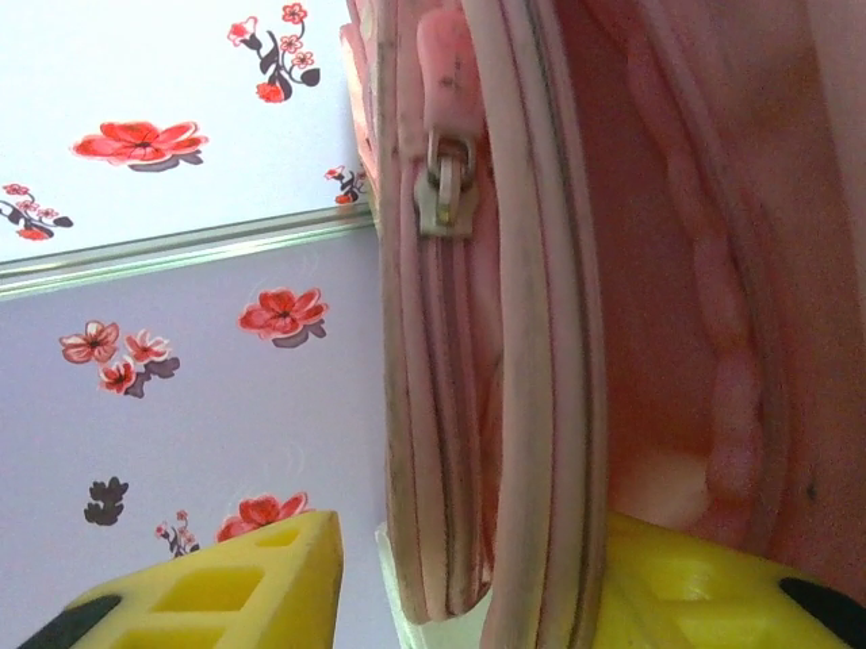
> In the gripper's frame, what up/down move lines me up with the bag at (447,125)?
Up: 6.6 centimetres
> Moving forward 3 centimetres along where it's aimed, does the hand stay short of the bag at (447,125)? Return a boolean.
False
